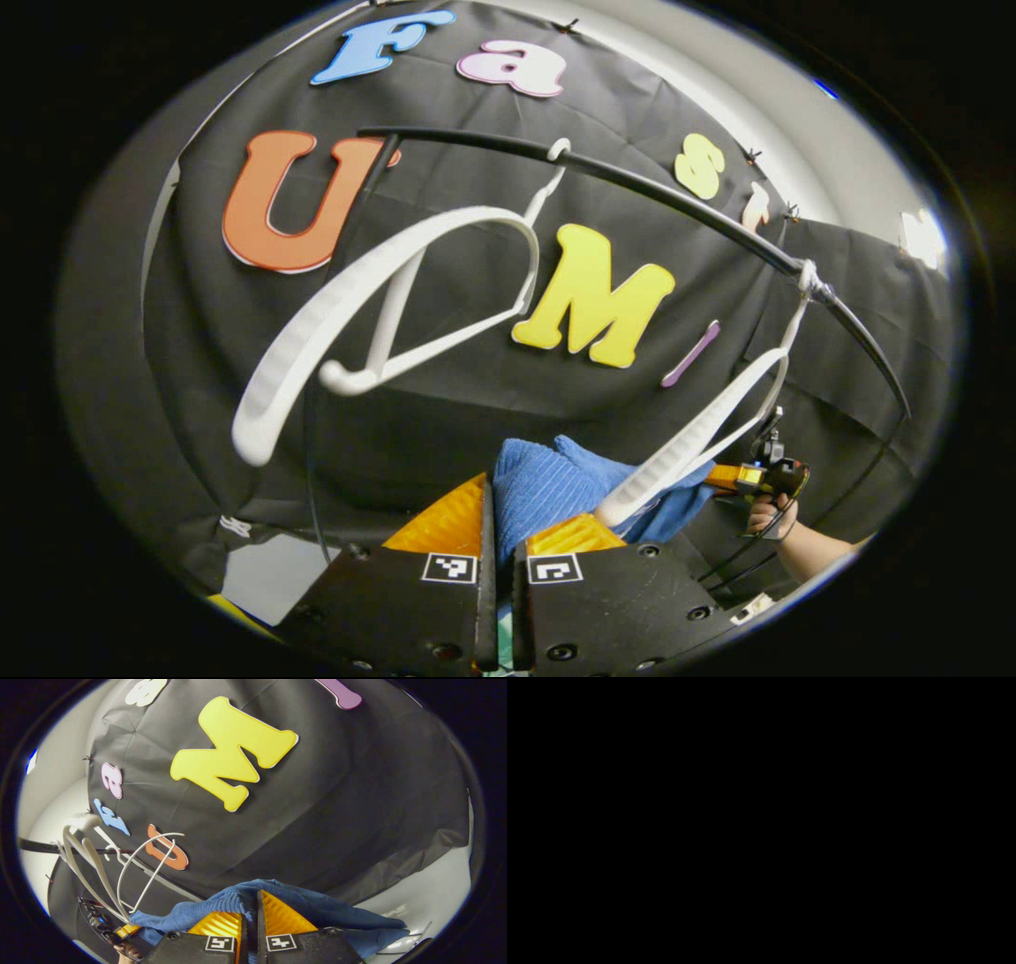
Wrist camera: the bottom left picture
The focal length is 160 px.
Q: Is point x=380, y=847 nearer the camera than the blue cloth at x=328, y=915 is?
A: No
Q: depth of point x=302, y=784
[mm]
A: 440
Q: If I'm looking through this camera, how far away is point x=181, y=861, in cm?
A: 75.3
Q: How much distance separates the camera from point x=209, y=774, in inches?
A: 18.2
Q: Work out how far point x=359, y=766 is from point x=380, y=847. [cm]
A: 43.5
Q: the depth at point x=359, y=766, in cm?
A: 37.3
